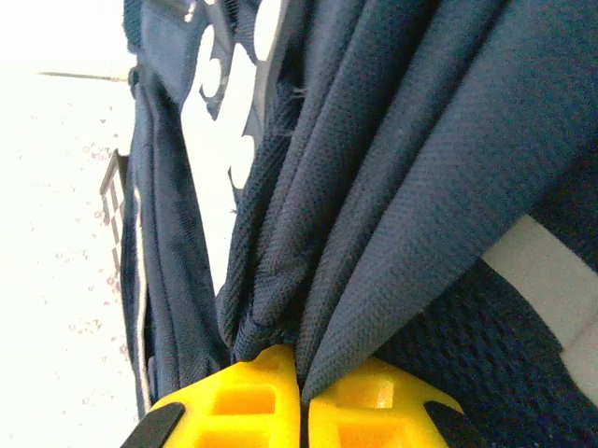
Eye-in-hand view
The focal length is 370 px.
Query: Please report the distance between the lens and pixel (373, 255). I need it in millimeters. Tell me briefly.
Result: The distance between the lens and pixel (373, 255) is 62 mm.
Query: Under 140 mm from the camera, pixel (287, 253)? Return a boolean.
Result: True
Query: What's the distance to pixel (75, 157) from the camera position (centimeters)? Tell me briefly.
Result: Measured from the camera, pixel (75, 157) is 61 cm away.
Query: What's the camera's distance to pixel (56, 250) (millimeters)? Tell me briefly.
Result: Along the camera's viewing axis, pixel (56, 250) is 578 mm out.
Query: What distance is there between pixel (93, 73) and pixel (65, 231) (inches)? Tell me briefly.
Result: The estimated distance from pixel (65, 231) to pixel (93, 73) is 11 in.
